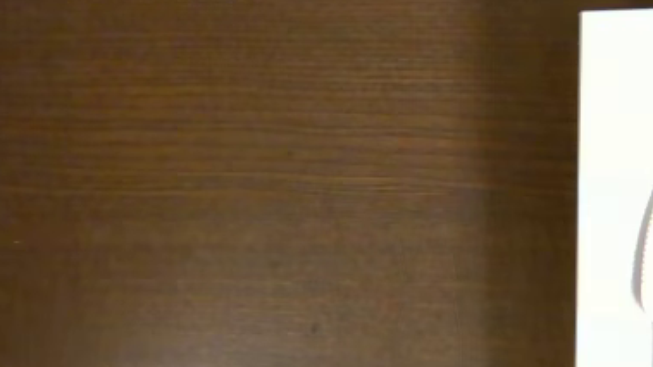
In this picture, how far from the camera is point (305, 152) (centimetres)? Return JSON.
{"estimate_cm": 27.5}
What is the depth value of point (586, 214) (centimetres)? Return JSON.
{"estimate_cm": 20.6}
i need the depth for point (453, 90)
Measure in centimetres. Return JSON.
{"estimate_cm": 25.8}
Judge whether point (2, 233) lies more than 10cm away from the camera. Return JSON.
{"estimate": true}
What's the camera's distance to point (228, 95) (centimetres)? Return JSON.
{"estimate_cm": 27.9}
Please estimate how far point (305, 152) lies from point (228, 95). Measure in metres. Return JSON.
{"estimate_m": 0.046}
